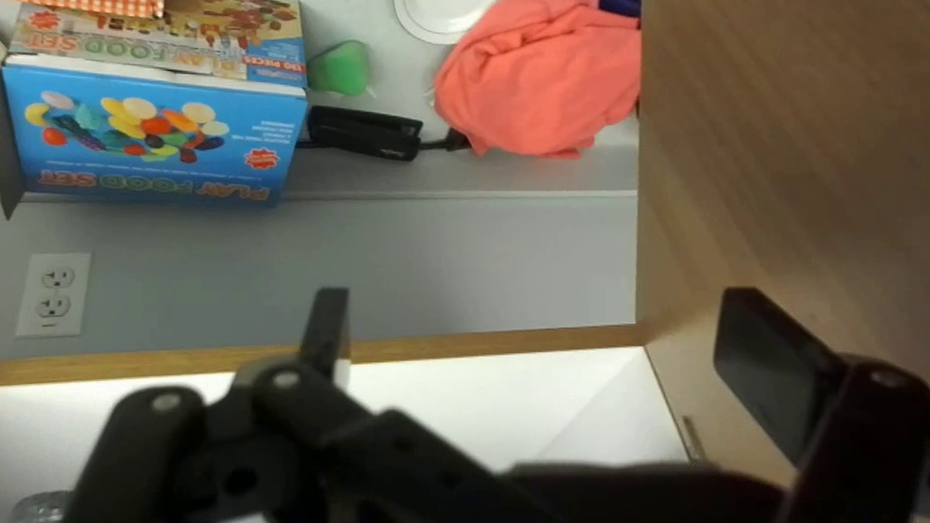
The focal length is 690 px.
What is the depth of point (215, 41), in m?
0.707
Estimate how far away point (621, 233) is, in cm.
98.4
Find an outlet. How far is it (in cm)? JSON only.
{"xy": [53, 289], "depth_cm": 79.1}
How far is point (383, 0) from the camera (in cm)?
82.1
